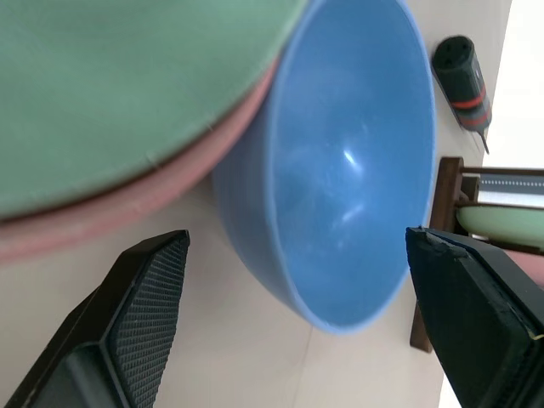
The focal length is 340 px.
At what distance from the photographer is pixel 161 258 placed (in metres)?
0.078

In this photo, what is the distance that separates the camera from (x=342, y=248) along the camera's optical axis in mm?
190

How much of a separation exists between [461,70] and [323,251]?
0.252 meters

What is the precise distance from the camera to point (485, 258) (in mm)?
70

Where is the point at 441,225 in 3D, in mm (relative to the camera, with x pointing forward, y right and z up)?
(380, 198, -25)

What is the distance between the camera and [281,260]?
0.317 ft

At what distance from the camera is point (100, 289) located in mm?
66

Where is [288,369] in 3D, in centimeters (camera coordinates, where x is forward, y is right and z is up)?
(19.8, 1.2, -9.8)

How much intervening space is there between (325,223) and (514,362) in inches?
5.34

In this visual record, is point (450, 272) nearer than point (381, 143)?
Yes

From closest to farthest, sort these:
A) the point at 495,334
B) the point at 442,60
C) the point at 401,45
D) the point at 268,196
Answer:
the point at 495,334
the point at 268,196
the point at 401,45
the point at 442,60

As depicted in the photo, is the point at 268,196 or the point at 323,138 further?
the point at 323,138

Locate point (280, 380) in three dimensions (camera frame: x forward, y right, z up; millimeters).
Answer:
(193, 8, -102)

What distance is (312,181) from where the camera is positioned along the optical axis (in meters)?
0.189

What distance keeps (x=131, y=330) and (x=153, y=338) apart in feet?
0.035

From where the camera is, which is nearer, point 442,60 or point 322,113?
point 322,113

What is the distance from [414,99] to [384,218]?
67 millimetres

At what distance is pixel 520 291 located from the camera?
0.202 feet

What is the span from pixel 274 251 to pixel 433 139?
0.436 feet

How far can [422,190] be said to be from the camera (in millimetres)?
190

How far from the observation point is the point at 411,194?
7.56 inches

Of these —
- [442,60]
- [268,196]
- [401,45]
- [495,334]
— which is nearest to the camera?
[495,334]

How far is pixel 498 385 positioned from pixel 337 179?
14.2cm
